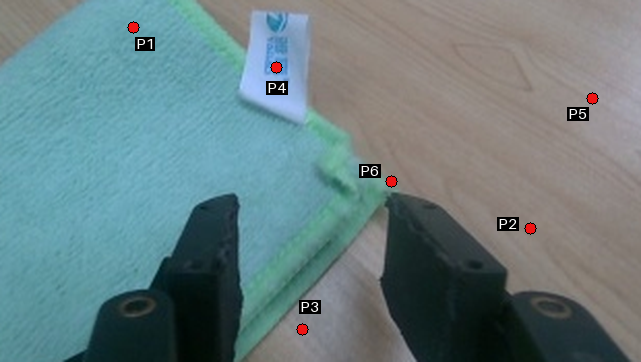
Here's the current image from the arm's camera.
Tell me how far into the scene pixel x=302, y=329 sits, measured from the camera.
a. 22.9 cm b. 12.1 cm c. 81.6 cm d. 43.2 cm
b.
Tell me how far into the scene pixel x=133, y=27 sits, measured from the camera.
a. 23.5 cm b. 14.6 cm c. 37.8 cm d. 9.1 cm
b.
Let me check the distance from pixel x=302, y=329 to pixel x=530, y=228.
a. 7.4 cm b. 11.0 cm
a.
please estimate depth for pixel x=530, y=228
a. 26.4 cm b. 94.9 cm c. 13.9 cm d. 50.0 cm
c.
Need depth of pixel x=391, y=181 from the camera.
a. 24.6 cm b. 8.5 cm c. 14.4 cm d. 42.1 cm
c.
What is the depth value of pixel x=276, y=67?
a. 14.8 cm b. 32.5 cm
a.
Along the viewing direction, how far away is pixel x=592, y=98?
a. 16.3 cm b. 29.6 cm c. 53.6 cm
a.
